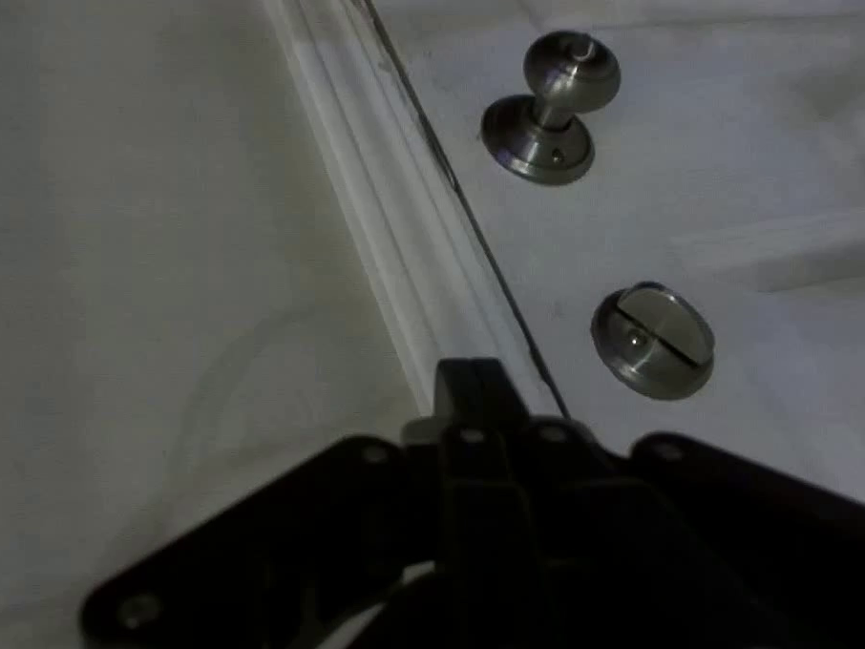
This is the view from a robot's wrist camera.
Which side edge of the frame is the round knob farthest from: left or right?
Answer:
Left
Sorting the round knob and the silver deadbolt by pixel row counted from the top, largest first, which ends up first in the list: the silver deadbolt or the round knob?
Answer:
The silver deadbolt
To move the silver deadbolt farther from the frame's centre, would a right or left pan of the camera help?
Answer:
Left
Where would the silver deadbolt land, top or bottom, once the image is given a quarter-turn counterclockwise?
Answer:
Top
